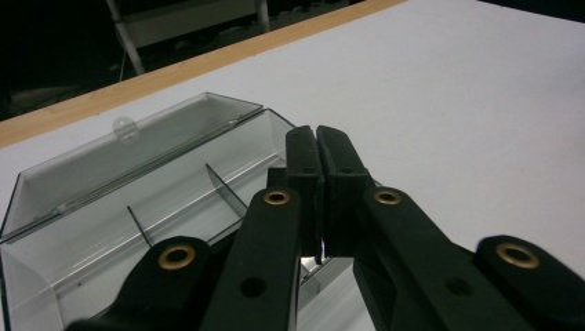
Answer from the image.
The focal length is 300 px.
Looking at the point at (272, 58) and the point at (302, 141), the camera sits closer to the point at (302, 141).
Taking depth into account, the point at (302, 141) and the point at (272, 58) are 33.0 cm apart.
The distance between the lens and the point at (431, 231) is 6.6 cm.
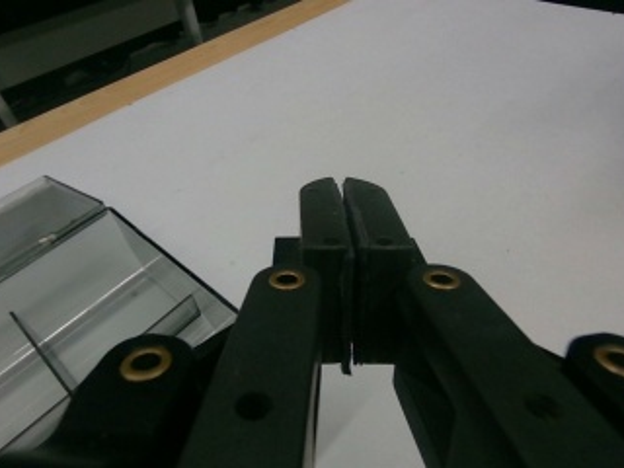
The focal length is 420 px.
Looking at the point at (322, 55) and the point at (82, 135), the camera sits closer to the point at (82, 135).
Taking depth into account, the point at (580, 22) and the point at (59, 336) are 51.6 cm apart.
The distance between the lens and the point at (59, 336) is 21.2 cm.
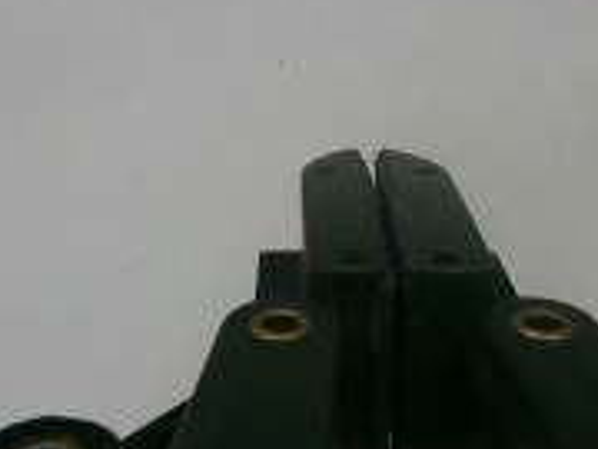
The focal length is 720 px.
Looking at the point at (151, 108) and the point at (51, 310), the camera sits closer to the point at (51, 310).
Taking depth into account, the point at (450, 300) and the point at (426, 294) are 0.3 cm apart.
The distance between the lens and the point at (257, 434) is 6.3 cm.
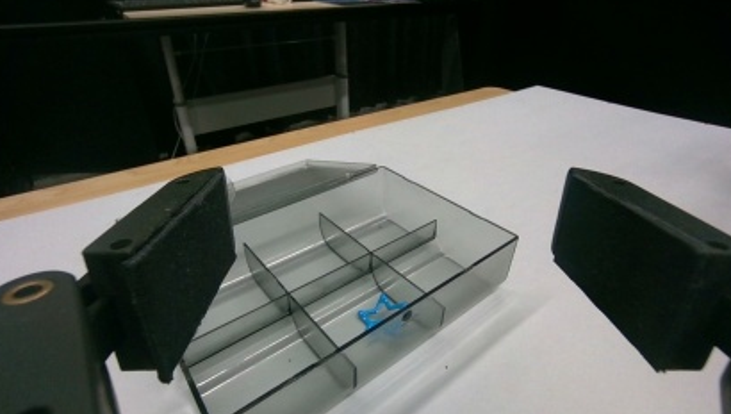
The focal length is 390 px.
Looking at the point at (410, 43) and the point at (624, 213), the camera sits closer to the point at (624, 213).
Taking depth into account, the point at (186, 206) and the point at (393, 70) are 270.6 cm apart.
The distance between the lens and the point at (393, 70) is 261.0 cm.
